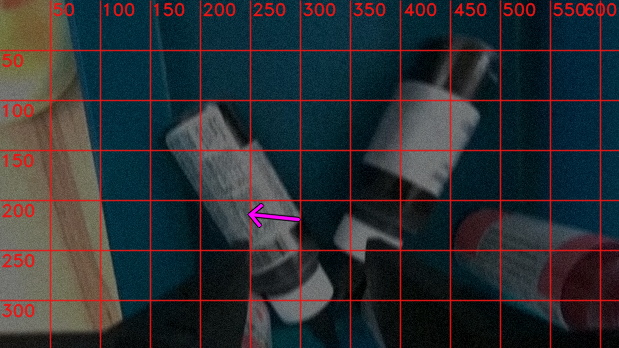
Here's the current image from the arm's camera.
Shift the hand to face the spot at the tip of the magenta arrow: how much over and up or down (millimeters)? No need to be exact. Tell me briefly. I'd say 23 millimeters left and 0 millimeters up.
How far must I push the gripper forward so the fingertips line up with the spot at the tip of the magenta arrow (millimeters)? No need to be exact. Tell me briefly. Estimated 36 millimeters.
